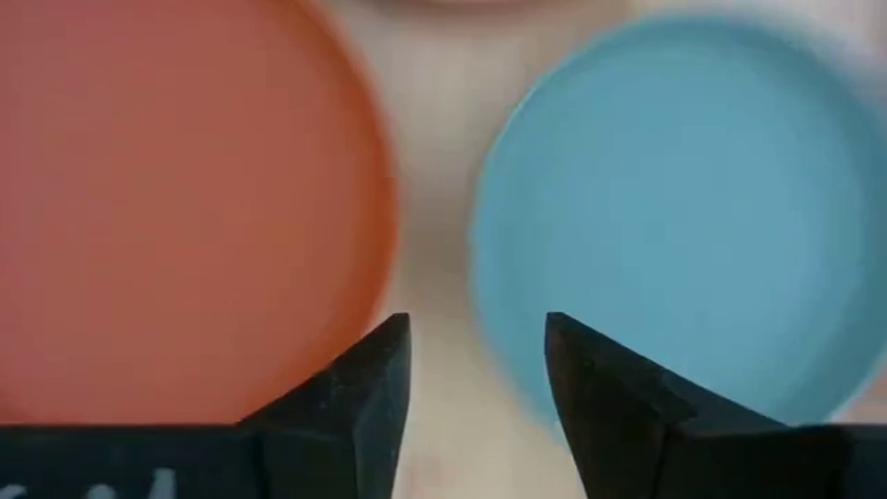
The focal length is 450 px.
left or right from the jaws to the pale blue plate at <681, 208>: right
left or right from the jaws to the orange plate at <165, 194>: left
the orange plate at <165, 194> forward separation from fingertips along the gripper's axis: 8 cm
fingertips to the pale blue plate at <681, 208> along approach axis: 10 cm
